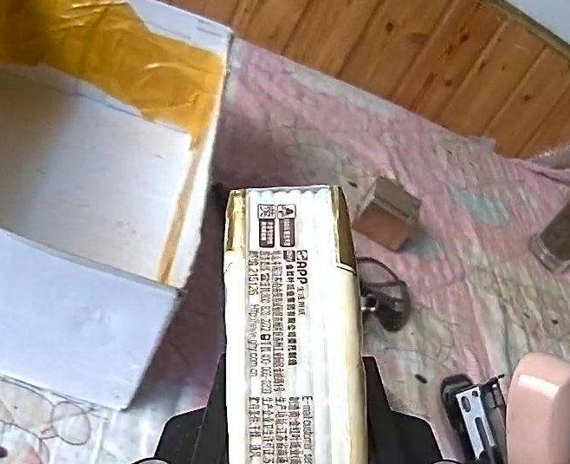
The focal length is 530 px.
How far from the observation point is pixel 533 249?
0.68 meters

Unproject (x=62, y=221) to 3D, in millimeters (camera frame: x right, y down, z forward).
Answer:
(-168, -8, 379)

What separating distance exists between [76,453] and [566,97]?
888mm

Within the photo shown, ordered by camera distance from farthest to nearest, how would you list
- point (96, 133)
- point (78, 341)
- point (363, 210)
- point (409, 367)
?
point (363, 210), point (96, 133), point (409, 367), point (78, 341)

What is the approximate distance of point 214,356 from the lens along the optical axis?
35.6 centimetres

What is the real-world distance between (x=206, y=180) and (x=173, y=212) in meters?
0.16

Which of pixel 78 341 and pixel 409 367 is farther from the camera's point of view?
pixel 409 367

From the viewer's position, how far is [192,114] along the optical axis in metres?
0.50

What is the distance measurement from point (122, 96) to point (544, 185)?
731 millimetres

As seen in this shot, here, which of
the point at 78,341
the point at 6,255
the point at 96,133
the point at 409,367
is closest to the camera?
the point at 6,255

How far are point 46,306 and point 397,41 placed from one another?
2.197 feet

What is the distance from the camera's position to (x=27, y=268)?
0.715 feet

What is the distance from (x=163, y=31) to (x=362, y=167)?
284mm

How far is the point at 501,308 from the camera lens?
54.4 centimetres

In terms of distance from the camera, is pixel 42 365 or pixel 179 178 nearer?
pixel 42 365

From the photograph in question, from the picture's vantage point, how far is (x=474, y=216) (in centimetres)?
66.7

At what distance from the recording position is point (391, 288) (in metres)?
0.48

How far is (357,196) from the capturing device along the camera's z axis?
22.73 inches

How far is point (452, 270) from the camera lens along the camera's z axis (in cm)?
55.7

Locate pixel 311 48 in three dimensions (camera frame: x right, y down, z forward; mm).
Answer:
(39, -272, 760)

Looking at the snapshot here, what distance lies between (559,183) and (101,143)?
811mm

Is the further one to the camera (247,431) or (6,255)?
(6,255)

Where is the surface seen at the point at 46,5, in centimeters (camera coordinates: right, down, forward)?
(-21.8, -20.6, 42.2)
